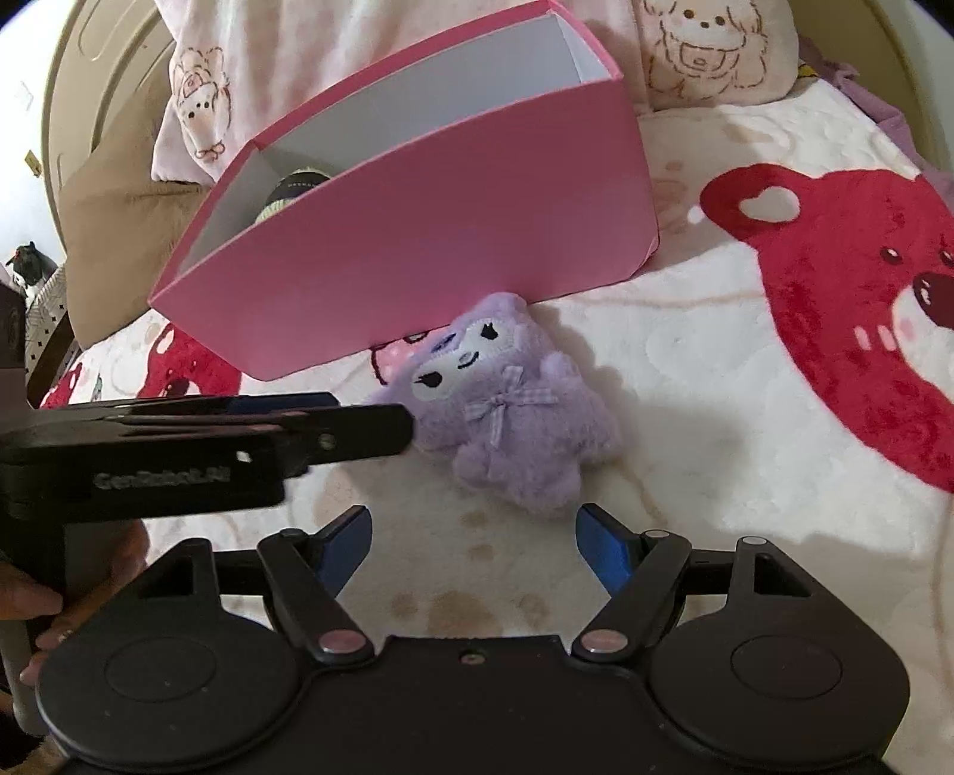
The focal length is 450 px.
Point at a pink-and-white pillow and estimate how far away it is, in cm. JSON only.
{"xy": [370, 53], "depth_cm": 27.6}
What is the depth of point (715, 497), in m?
0.144
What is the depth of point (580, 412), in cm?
15.5
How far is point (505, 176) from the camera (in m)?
0.157
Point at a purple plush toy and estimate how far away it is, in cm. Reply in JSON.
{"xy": [507, 406], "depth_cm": 15.9}
